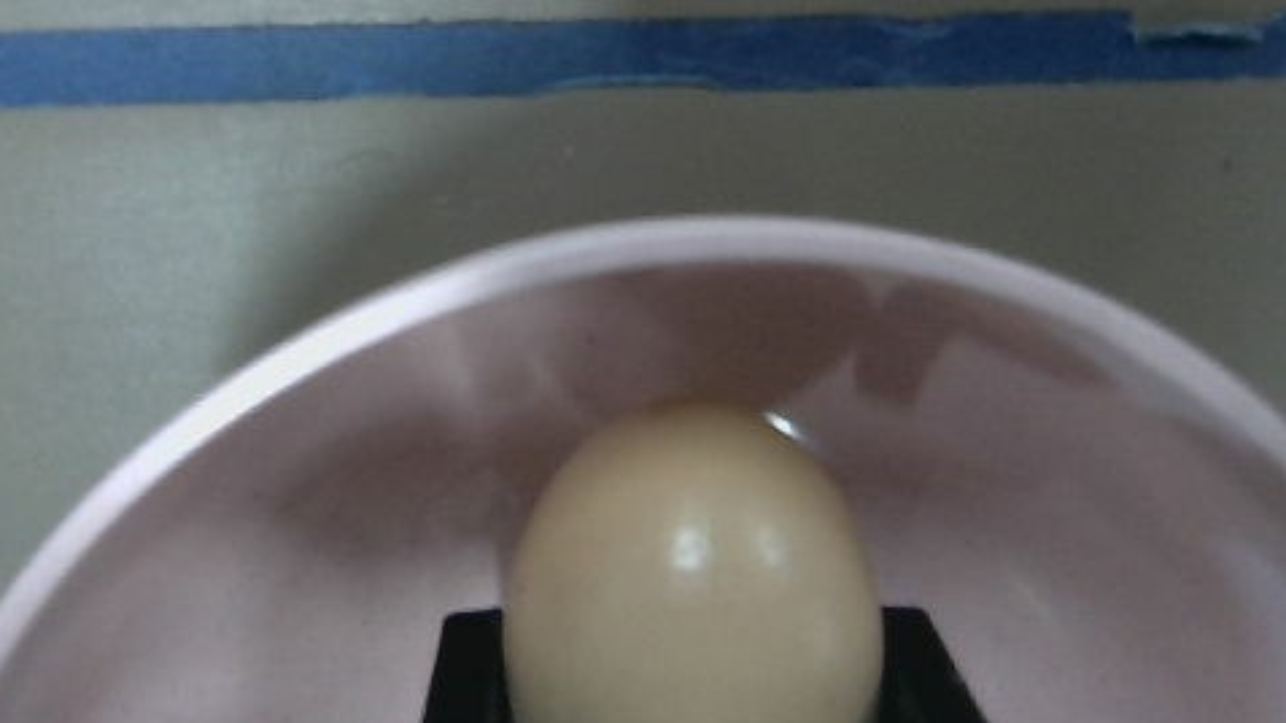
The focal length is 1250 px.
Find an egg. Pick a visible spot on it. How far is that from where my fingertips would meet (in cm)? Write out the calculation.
Where the fingertips would meet: at (680, 689), depth ~ 16.0 cm
Egg: at (694, 616), depth ~ 13.3 cm
Forward = object depth - fingertip depth = 13.3 - 16.0 = -2.7 cm
Right of the fingertips ~ -0.1 cm
Down from the fingertips ~ -1.8 cm
Straight-line distance = sqrt(forward**2 + right**2 + down**2) = sqrt((-2.7)**2 + (-0.1)**2 + (-1.8)**2) = 3.2 cm
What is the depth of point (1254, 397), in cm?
18.3
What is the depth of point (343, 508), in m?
0.164
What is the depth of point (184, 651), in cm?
14.8
